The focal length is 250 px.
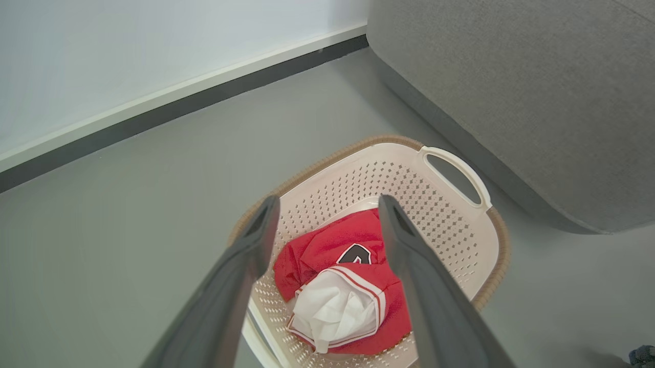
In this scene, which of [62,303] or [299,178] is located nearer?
[299,178]

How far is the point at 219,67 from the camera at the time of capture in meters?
0.505

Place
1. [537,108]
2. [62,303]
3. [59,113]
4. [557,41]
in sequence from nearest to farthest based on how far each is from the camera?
[557,41]
[537,108]
[62,303]
[59,113]

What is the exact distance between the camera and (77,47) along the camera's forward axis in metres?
0.352

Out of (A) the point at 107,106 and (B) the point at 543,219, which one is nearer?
(B) the point at 543,219

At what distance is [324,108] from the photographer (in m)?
0.571

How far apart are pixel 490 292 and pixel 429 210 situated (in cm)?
16.1

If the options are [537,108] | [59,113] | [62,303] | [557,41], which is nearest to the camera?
[557,41]

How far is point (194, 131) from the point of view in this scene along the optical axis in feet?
1.707

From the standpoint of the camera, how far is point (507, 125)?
35.1 cm

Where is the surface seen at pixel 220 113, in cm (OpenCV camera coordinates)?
(-24.3, -18.5, 54.8)

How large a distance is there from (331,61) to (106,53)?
1.547ft

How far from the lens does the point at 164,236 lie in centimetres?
41.4

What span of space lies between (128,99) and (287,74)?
1.114 ft

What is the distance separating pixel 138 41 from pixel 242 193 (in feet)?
1.016

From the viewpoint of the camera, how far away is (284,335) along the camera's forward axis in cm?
27.4

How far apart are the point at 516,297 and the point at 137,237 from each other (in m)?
0.640

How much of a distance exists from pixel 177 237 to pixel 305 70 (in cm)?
48.5

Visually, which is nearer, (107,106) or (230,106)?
(107,106)

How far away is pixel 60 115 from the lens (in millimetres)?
403

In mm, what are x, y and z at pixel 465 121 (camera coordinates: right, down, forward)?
(227, -123, 404)

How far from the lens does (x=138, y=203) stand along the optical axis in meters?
0.439

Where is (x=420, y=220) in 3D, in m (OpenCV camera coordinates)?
(0.154, 0.042, 0.413)
